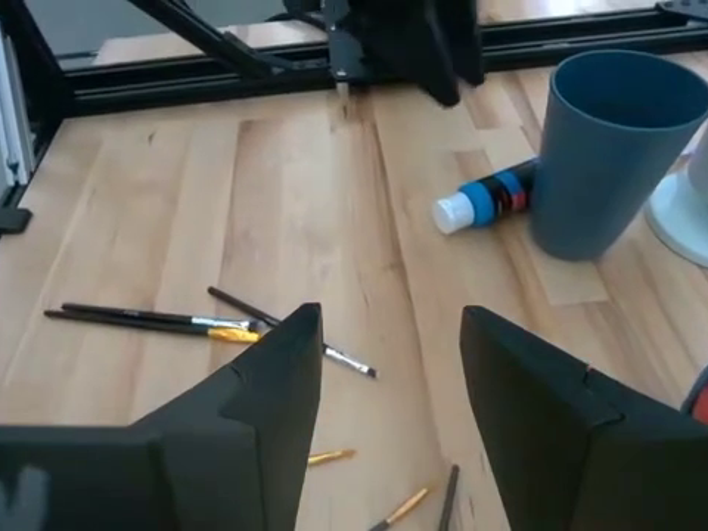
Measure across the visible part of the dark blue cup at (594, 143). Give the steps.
Real span ~ 7.6 cm
Opposite edges: (548, 110), (654, 187)
Span in the image = sqrt((654 - 548)**2 + (187 - 110)**2) = 131 px
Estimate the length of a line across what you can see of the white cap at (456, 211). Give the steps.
Real span ~ 3.0 cm
Opposite edges: (434, 221), (472, 205)
Span in the image = sqrt((472 - 434)**2 + (221 - 205)**2) = 41 px
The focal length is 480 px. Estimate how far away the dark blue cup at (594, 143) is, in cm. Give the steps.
Depth = focal length * real span / span in the image = 480 * 7.6 / 131 = 27.8 cm
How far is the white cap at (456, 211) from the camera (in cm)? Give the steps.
Depth = focal length * real span / span in the image = 480 * 3.0 / 41 = 35.1 cm
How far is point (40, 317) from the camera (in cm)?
34.6
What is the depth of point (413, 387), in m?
0.294
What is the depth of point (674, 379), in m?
0.285
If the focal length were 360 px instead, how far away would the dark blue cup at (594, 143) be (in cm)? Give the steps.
Depth = focal length * real span / span in the image = 360 * 7.6 / 131 = 20.9 cm
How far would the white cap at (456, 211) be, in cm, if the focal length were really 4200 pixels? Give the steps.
Depth = focal length * real span / span in the image = 4200 * 3.0 / 41 = 307.3 cm
